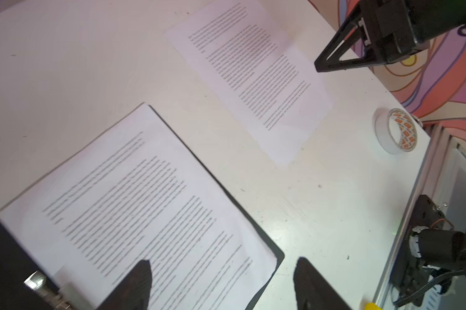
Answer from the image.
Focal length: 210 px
Along the gripper's pointing direction, the folder at (145, 213) lies ahead of the fingertips by 16 centimeters.
The left/right gap between the gripper fingers and the folder at (145, 213) measures 10 centimeters to the left.
